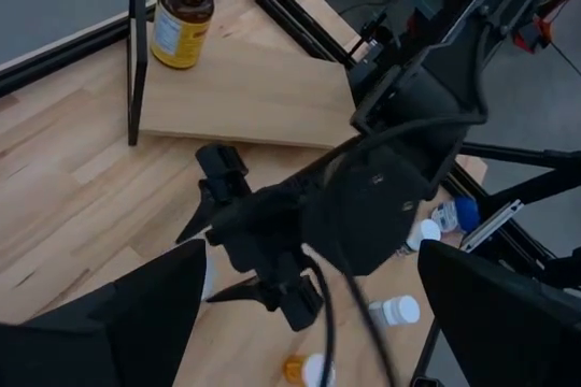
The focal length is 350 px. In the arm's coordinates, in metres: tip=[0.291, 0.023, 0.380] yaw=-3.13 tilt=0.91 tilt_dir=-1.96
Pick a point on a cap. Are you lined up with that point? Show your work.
Cap: pixel (312, 369)
Where the gripper would land if lowered straight down: (150, 342)
Offset right in the picture ≈ 0.190 m
Offset up in the picture ≈ -0.030 m
Picture right, in the arm's axes = (cos(yaw), sin(yaw)) = (cos(-3.13), sin(-3.13)) = (-1.000, -0.012)
Picture up, in the arm's axes = (-sin(yaw), cos(yaw)) = (0.012, -1.000)
Move = offset right × picture right + offset up × picture up = 0.190 × (-1.000, -0.012) + (-0.030) × (0.012, -1.000) = (-0.190, 0.028) m
New position = tip + move = (0.291, 0.023) + (-0.190, 0.028) = (0.101, 0.051) m
Length of the move = √((-0.190)² + 0.028²) = 0.192 m
Lined up (within 0.02 m)? 0.192 ≥ 0.02, so no
